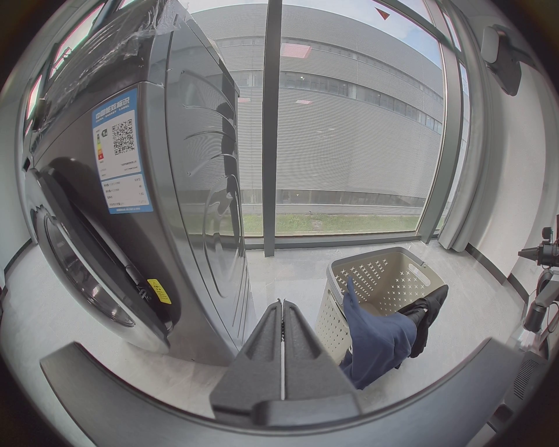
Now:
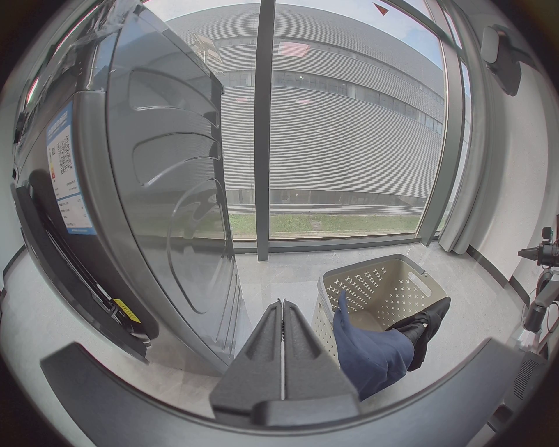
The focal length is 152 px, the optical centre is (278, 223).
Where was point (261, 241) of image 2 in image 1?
[268, 237]
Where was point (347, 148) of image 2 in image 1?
[349, 149]
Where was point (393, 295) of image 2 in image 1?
[395, 287]
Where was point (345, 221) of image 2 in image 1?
[347, 219]
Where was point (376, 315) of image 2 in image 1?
[379, 306]
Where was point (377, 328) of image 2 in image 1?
[381, 316]
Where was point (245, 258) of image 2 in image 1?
[252, 254]
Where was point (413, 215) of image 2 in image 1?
[413, 215]
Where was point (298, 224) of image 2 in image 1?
[303, 221]
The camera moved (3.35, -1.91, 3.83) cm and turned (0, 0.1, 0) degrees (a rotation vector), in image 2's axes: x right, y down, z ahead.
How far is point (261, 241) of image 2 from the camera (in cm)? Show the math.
Match in image 1: (268, 237)
Lens distortion: small
With the camera's turn undone = (268, 237) rotated by (0, -0.1, 0) degrees = (268, 237)
Parallax in x = 268 - 261 = 7 px, too small to triangulate
Depth by eye ≈ 85.5 cm
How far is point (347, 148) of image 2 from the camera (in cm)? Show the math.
Match in image 1: (349, 149)
Lens distortion: too large to triangulate
Depth by eye ≈ 79.7 cm
